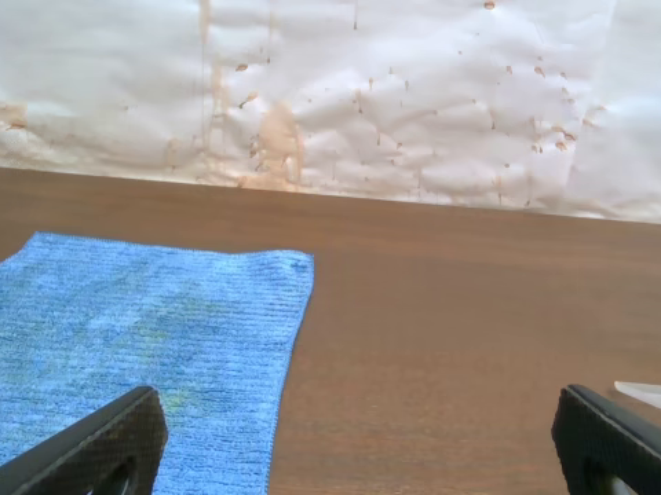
Q1. How far apart are the fingertips and the cloth at pixel [97, 318]?
A1. 34.0 cm

